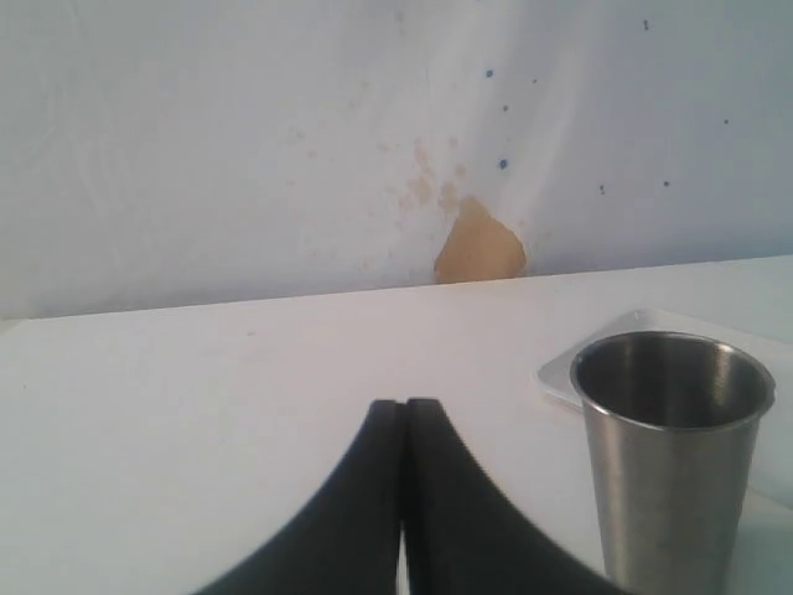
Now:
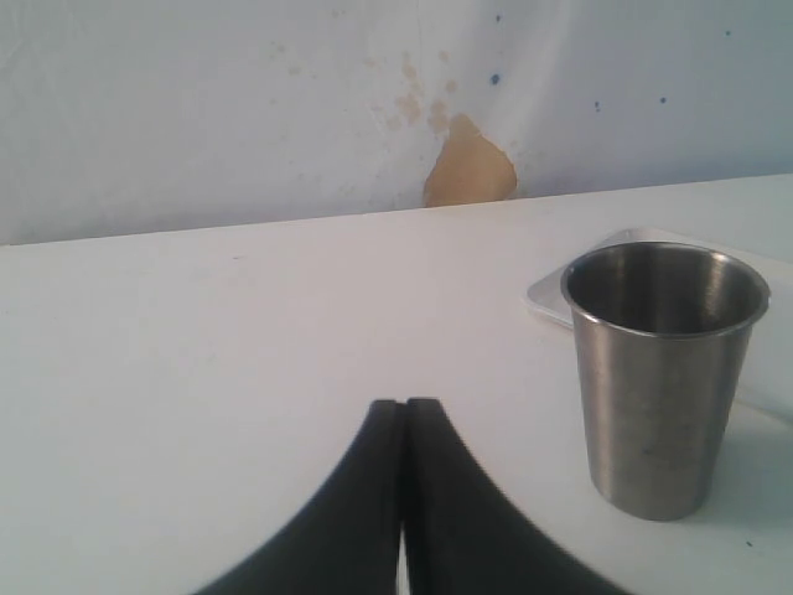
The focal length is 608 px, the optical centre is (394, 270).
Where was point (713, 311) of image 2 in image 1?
[721, 402]
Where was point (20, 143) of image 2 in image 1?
[47, 220]
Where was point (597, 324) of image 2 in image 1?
[607, 415]
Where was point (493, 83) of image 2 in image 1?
[501, 168]
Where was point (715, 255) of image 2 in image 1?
[720, 346]
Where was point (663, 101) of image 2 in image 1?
[666, 184]
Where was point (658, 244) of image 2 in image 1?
[664, 334]
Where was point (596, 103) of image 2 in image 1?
[601, 186]
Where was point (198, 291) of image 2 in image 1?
[212, 368]
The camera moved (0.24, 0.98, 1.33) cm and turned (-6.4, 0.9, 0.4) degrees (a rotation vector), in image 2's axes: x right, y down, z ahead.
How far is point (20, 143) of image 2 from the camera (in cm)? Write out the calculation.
In image 1: (47, 220)
Lens distortion: small
Without the rotation = (47, 220) rotated by (6.4, -0.9, -0.4) degrees = (28, 152)
Shift in y = 152 - 143 = 9 px, too small to triangulate
Depth by eye ≈ 78.4 cm
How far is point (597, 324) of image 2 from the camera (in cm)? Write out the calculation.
In image 1: (607, 415)
Lens distortion: small
Without the rotation = (607, 415) rotated by (6.4, -0.9, -0.4) degrees = (593, 343)
Shift in y = 343 - 324 = 19 px
Pixels from centre = 343 - 270 = 73 px
Depth = (focal length * move down - pixels from centre * move ahead) / shift = (608 * 0.98 - 73 * 1.33) / 19 = (595.84 - 97.09) / 19 = 498.75 / 19 = 26.2 cm
